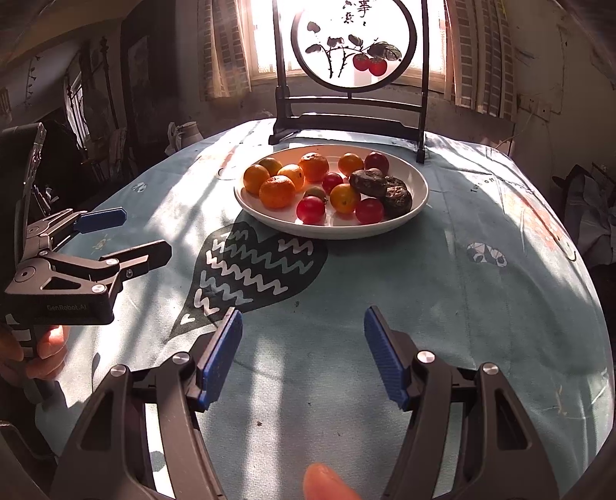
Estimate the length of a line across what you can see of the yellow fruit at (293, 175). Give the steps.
Actual size ≈ 3.5 cm
Endpoints: (283, 167), (303, 183)
Apparent size = √((303 - 283)² + (183 - 167)²) = 26 px
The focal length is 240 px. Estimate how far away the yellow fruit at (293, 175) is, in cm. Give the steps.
Depth = focal length · actual size / apparent size = 240 · 3.5 / 26 = 32.3 cm
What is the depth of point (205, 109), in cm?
126.5
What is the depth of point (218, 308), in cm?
19.5
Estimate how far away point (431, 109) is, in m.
0.823
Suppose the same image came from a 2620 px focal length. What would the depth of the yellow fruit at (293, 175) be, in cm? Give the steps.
Depth = focal length · actual size / apparent size = 2620 · 3.5 / 26 = 352.7 cm
